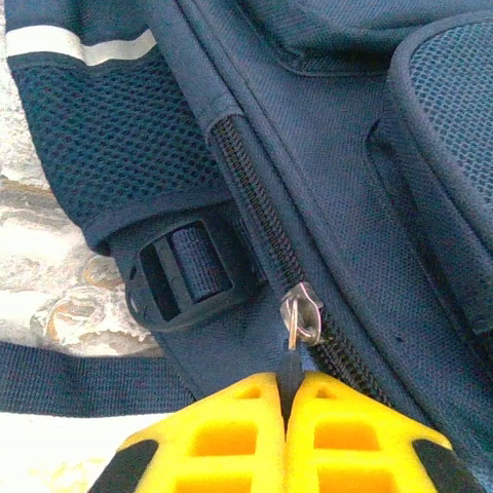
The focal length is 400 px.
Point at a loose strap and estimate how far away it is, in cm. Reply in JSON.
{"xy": [45, 370], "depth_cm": 16.3}
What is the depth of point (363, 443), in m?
0.070
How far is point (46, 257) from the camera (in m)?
0.171
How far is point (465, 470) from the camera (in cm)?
5.5
